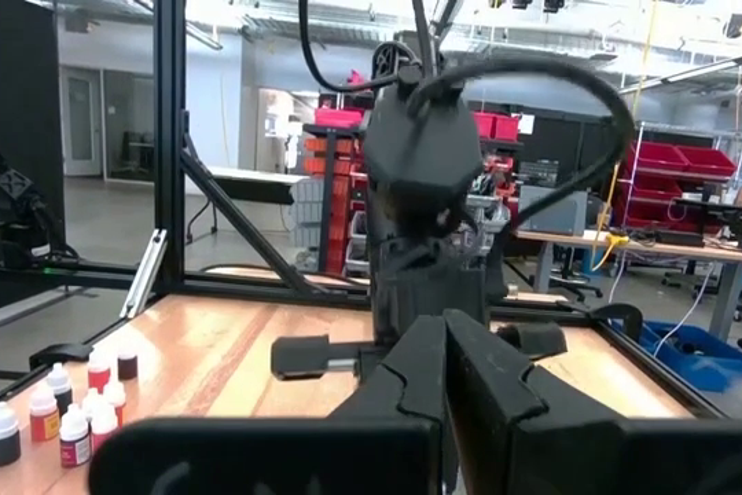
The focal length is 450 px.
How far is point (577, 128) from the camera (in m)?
4.127
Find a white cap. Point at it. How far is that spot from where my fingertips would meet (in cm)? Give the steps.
Where the fingertips would meet: at (442, 325), depth: about 10.9 cm
White cap: at (2, 428), depth: about 33.7 cm
Ahead = object depth - fingertip depth = 33.7 - 10.9 = 22.8 cm
Right of the fingertips: about -31.3 cm
Down from the fingertips: about 11.8 cm
Distance = sqrt(ahead^2 + right^2 + down^2) = sqrt(22.8^2 + (-31.3)^2 + 11.8^2) = 40.5 cm
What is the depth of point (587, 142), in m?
4.150
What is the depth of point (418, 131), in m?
0.238
